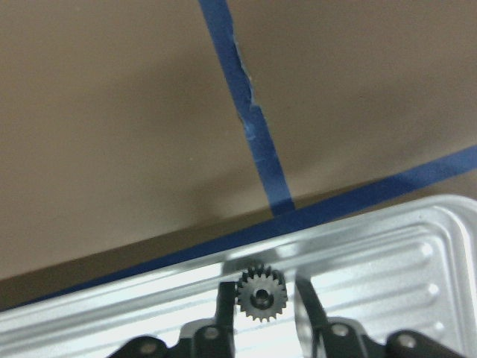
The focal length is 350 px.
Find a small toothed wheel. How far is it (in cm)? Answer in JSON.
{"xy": [262, 296], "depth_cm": 14.6}
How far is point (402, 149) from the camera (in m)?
0.145
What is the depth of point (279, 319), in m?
0.159
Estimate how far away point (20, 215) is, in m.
0.152
